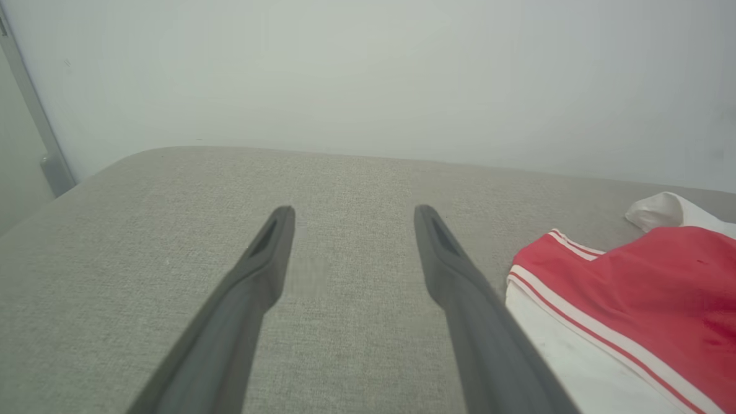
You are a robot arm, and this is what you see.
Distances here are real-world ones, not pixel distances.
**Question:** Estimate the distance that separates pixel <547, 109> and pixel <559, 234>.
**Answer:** I'd say 39.9 cm.

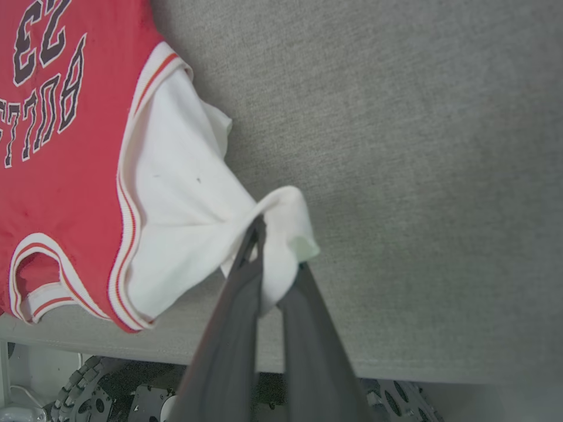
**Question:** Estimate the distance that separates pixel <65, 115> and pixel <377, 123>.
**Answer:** I'd say 21.2 cm.

